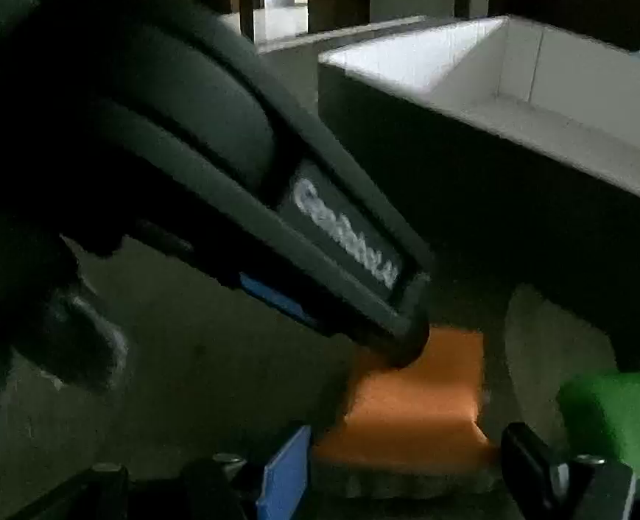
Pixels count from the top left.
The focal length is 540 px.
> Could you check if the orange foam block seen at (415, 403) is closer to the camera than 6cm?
No.
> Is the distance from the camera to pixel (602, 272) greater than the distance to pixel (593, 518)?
Yes.
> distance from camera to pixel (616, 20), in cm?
188.7
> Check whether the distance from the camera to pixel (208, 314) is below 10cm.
No.
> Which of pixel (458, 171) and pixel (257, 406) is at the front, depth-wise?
pixel (257, 406)
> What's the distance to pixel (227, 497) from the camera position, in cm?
8.1
